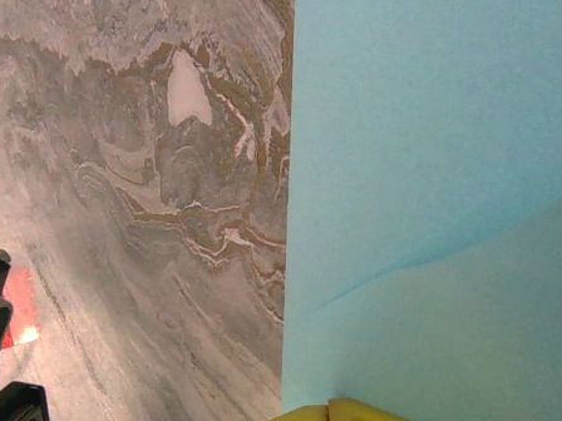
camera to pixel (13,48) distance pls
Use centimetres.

Roughly 24.7 centimetres

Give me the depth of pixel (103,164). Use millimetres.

Roughly 176 millimetres

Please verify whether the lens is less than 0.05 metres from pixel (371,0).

No

